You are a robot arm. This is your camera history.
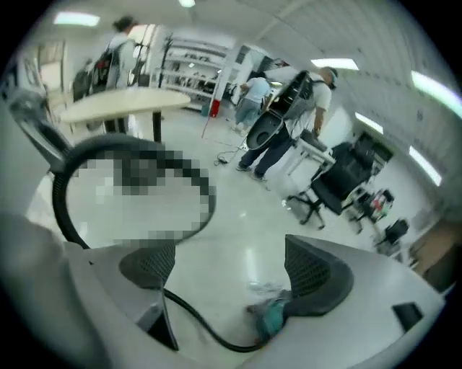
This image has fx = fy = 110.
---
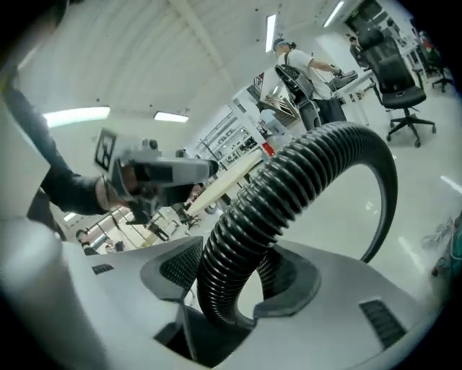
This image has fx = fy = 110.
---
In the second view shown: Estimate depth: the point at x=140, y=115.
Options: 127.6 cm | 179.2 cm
179.2 cm
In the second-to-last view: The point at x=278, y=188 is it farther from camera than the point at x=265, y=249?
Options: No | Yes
Yes
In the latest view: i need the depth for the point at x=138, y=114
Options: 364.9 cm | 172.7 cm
172.7 cm
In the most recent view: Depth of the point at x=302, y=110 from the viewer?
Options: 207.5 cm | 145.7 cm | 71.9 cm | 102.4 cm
102.4 cm
